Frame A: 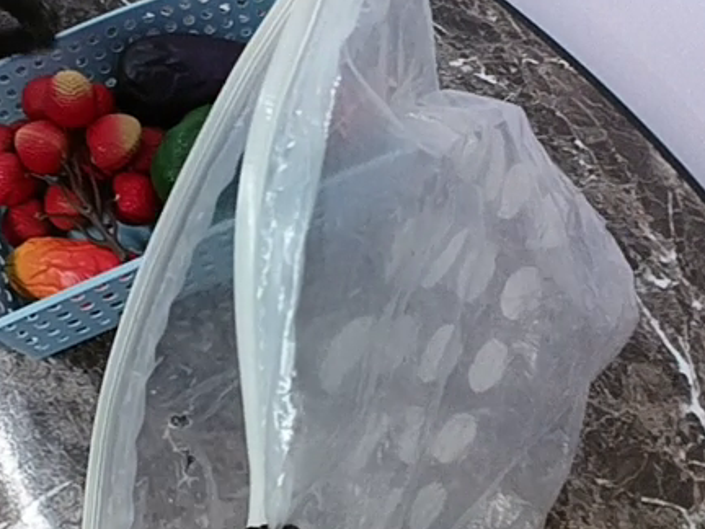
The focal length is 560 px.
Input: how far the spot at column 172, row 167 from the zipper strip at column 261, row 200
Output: about 25.9cm
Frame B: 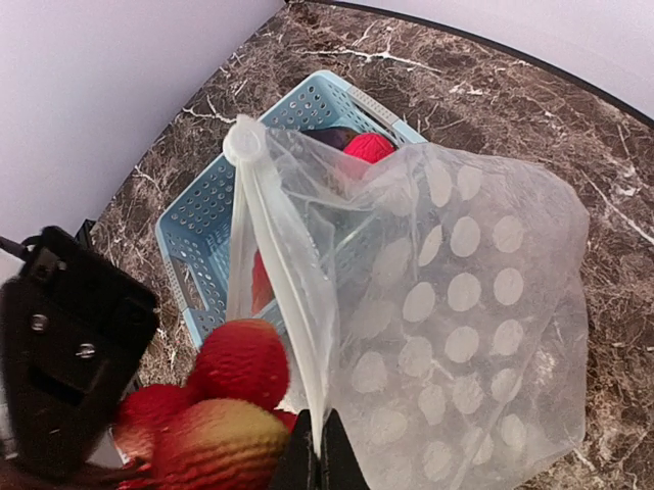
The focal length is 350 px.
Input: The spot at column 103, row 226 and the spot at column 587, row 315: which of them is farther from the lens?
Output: the spot at column 103, row 226
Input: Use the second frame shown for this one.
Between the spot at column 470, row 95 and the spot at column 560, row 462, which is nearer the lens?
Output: the spot at column 560, row 462
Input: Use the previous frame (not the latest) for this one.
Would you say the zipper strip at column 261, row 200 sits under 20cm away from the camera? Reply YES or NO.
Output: YES
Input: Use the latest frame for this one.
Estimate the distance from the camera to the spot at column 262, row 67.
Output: about 59.0cm
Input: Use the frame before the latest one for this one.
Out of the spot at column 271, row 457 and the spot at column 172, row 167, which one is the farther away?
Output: the spot at column 172, row 167
